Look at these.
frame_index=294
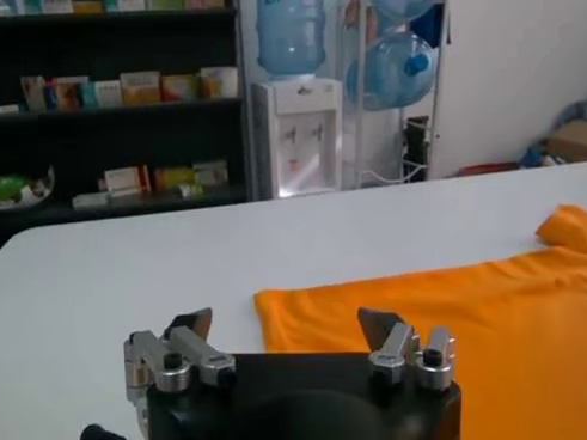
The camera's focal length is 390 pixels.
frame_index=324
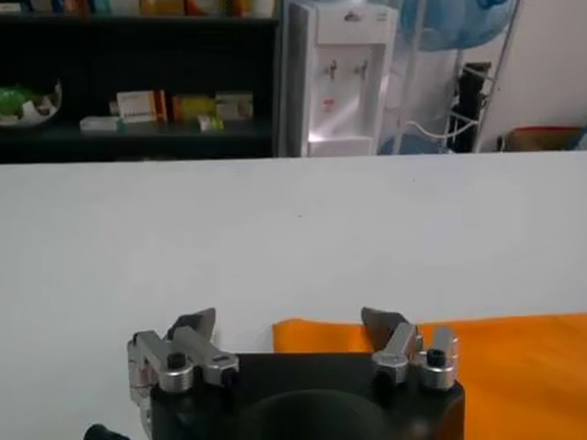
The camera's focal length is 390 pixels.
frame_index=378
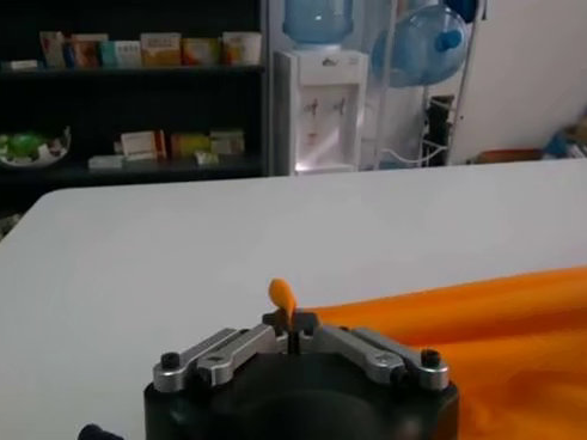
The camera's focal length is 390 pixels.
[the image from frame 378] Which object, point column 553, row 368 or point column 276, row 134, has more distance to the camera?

point column 276, row 134

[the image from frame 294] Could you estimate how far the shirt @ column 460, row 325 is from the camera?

12.8 inches

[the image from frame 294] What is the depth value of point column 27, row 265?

17.2 inches

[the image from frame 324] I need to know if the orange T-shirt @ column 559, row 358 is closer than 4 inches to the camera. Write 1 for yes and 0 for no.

0

